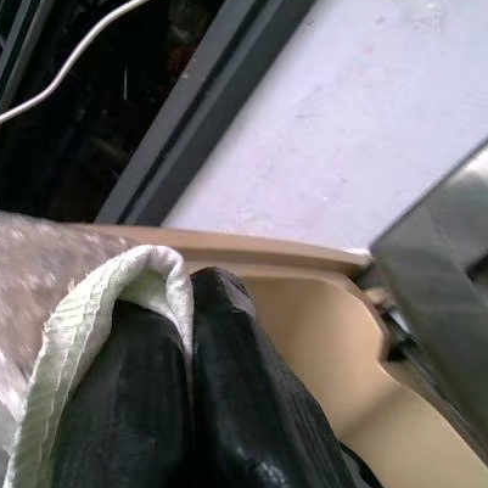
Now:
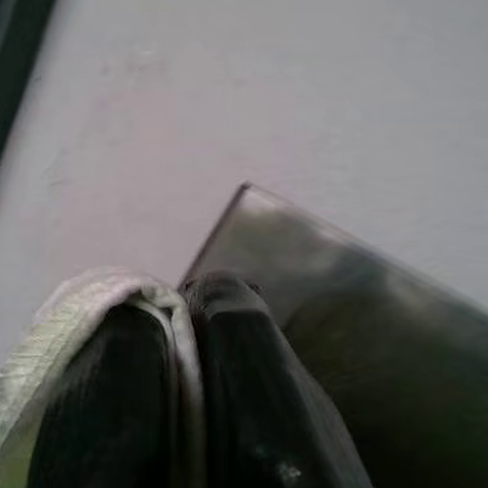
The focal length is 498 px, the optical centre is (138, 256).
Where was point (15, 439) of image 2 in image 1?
on the gripper
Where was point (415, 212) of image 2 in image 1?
out of view
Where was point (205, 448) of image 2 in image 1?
on the gripper
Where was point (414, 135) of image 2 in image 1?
out of view
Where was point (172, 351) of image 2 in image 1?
on the gripper
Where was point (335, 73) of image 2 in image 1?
out of view
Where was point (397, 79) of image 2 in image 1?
out of view
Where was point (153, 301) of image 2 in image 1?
on the gripper
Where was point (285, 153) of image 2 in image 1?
out of view
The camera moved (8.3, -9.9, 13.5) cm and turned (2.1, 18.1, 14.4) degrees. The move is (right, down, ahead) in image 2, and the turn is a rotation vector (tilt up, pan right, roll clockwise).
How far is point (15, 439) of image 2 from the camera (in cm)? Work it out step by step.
Match in image 1: it moves with the camera, so can't triangulate
Depth by eye ≈ 6.7 cm
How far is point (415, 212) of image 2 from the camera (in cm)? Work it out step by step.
Match in image 1: out of view, so can't triangulate
Depth by eye ≈ 30.4 cm
